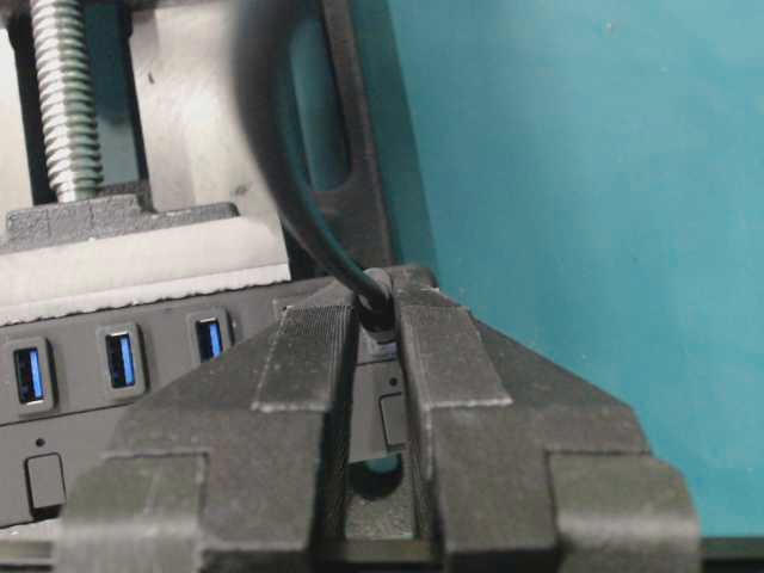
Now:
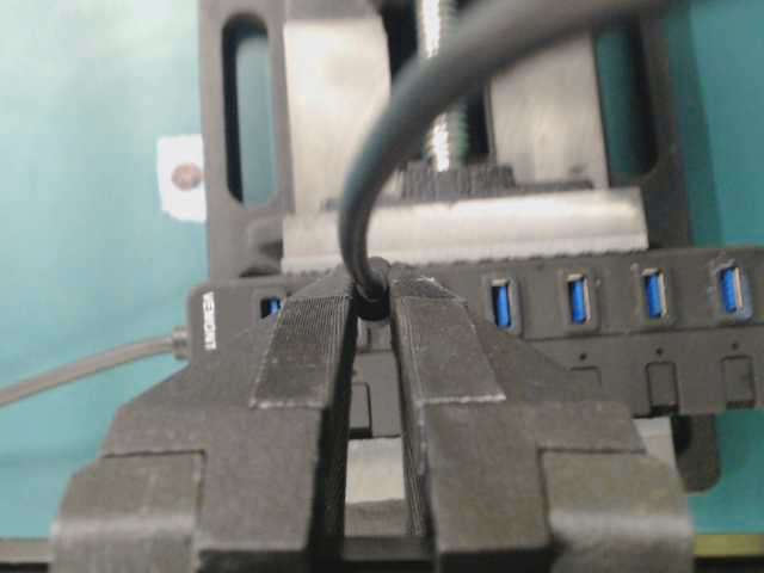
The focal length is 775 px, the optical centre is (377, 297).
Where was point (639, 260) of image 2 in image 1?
[280, 295]
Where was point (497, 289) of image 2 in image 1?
[118, 341]
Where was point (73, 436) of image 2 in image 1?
out of view
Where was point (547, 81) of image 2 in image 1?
[203, 92]
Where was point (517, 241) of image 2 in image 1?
[141, 284]
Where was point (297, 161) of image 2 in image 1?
out of view
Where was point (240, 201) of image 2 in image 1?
out of view
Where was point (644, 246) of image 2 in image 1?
[286, 277]
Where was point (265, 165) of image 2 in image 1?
out of view
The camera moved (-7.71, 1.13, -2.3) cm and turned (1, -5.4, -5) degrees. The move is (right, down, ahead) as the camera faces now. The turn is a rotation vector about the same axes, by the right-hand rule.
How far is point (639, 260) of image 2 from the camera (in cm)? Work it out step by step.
Same point in image 1: (280, 295)
Lens distortion: small
Without the rotation = (280, 295) rotated by (-1, 5.4, 5) degrees = (353, 303)
Shift in x = 353 - 639 = -286 px
Pixels from centre = 353 - 377 = -24 px
Depth = (focal length * move right - pixels from centre * move ahead) / shift = (775 * (-7.71) - (-24) * (-2.3)) / (-286) = (-5975.25 - 55.2) / (-286) = -6030.45 / (-286) = 21.1 cm
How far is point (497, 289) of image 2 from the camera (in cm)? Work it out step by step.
Same point in image 1: (118, 341)
Lens distortion: small
Without the rotation = (118, 341) rotated by (-1, 5.4, 5) degrees = (193, 334)
Shift in x = 193 - 497 = -304 px
Pixels from centre = 193 - 377 = -184 px
Depth = (focal length * move right - pixels from centre * move ahead) / shift = (775 * (-7.71) - (-184) * (-2.3)) / (-304) = (-5975.25 - 423.2) / (-304) = -6398.45 / (-304) = 21.0 cm
